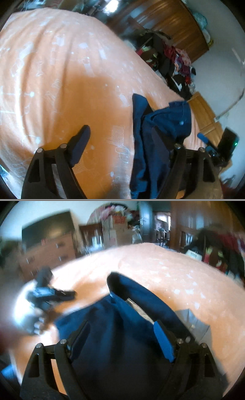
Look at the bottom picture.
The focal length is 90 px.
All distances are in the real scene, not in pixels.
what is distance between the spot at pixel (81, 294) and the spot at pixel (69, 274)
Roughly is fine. Roughly 26 centimetres.
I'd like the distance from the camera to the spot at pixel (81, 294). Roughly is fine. Roughly 38 centimetres.
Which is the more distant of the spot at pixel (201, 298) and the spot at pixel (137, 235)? The spot at pixel (137, 235).
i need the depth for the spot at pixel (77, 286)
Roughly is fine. Roughly 42 centimetres.
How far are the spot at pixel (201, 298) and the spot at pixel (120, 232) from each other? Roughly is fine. Roughly 166 centimetres.
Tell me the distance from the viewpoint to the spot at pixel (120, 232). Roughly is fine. Roughly 138 centimetres.
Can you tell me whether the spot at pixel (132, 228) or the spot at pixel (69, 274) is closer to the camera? The spot at pixel (69, 274).
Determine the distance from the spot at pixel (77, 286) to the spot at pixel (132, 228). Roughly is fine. Roughly 185 centimetres.
